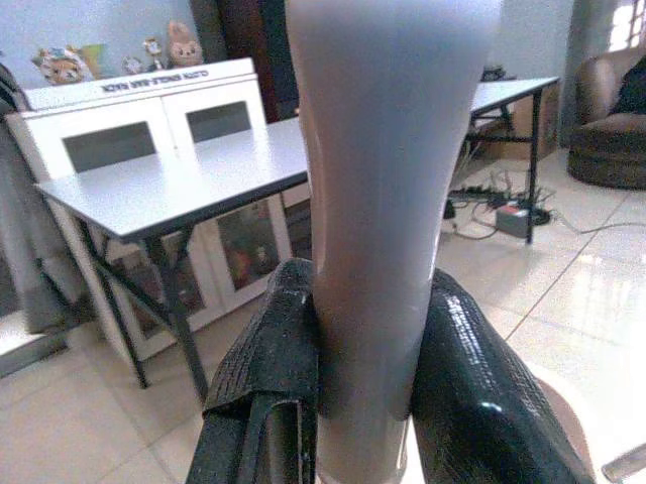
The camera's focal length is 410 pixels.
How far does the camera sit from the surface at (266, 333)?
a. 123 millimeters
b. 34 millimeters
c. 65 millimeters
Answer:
c
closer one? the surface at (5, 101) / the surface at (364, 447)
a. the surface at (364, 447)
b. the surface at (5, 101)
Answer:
a
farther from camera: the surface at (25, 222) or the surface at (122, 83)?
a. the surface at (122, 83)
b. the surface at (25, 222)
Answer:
b
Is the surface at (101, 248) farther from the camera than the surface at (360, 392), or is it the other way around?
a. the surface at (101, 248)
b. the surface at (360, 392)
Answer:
a
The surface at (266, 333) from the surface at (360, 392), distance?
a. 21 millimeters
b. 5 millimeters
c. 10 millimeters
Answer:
a
